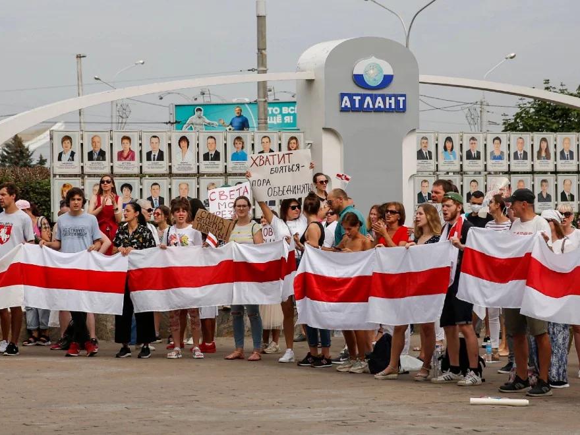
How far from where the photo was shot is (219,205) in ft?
52.4

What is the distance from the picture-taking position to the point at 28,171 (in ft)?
157

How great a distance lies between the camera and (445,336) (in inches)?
469

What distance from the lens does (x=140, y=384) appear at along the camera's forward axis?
11.5 m

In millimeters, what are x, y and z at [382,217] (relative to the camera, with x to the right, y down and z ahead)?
(1011, -4, 12903)

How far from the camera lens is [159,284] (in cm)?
1465

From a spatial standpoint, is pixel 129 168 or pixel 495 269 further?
pixel 129 168

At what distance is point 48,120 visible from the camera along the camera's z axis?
82.7ft

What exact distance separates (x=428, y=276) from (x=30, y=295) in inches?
217

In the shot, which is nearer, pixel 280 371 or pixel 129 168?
pixel 280 371

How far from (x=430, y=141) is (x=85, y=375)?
16.7m

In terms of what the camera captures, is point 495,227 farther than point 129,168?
No

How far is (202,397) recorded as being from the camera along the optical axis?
10.4 meters

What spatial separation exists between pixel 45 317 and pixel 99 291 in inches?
82.7

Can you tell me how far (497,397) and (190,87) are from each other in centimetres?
1720

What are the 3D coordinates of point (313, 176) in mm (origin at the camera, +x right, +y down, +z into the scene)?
(308, -541, 15560)

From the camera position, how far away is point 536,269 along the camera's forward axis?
10.7m

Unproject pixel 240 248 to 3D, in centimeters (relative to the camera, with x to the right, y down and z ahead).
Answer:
(-60, 39, 1460)

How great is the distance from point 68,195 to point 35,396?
4.77m

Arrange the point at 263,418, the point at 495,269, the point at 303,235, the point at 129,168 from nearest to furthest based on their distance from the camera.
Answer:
the point at 263,418 → the point at 495,269 → the point at 303,235 → the point at 129,168

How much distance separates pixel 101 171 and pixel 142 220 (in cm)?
1027

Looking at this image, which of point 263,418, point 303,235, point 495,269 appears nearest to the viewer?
point 263,418

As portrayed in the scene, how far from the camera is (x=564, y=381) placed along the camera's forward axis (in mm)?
11498
